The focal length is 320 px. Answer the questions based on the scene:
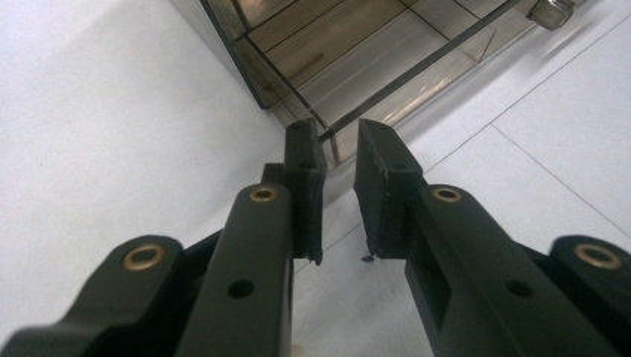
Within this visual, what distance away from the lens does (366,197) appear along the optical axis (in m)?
0.092

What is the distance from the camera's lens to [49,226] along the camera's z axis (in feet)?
0.438

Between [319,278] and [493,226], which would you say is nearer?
[493,226]

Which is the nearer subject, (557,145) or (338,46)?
(557,145)

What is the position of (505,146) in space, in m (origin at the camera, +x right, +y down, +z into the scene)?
(0.069, -0.012, 0.117)

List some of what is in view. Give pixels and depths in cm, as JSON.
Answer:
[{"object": "drawer box", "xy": [372, 51], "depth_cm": 14.3}]

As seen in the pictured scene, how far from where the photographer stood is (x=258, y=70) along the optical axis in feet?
0.391

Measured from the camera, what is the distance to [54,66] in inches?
6.78

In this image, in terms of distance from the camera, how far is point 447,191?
0.252 ft

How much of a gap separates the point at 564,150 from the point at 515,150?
0.053ft

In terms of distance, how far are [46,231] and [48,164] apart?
0.033 m

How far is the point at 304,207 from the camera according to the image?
8.2 cm

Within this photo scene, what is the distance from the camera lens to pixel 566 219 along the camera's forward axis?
10.5 centimetres

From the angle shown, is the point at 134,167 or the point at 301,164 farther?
the point at 134,167

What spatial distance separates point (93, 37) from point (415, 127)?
179 millimetres

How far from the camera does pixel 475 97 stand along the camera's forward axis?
12.7 centimetres

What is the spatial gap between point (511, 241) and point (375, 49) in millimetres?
108

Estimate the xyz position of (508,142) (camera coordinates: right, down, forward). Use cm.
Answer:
(7.1, -1.3, 11.8)
